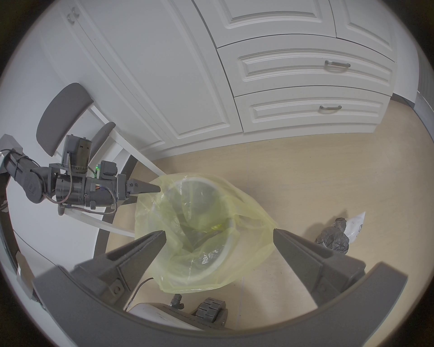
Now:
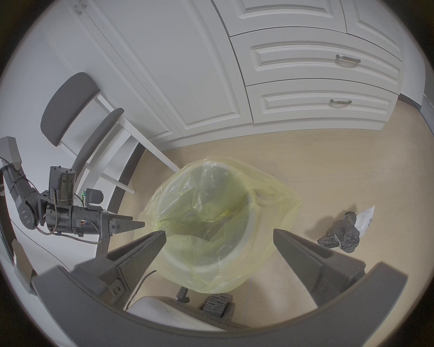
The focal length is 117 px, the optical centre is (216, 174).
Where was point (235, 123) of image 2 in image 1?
[225, 133]
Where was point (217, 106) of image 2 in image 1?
[207, 117]
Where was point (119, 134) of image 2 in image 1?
[112, 148]
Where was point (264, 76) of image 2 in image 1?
[251, 86]
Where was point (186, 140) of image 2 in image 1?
[178, 149]
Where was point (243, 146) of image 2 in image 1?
[234, 155]
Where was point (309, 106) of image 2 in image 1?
[298, 114]
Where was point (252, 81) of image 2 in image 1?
[240, 91]
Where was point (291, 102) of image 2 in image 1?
[279, 111]
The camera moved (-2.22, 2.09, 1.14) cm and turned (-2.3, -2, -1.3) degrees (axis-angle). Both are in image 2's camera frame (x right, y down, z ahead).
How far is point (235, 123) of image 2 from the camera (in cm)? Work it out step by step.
Match in image 1: (225, 133)
Lens distortion: small
Without the rotation = (225, 133) rotated by (2.3, 2, 1.3) degrees = (230, 128)
Parallax in x = 230 - 235 = -5 px, too small to triangulate
Depth by eye ≈ 53.5 cm
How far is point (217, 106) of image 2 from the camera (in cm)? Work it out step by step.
Match in image 1: (207, 117)
Lens distortion: too large to triangulate
Depth by eye ≈ 46.9 cm
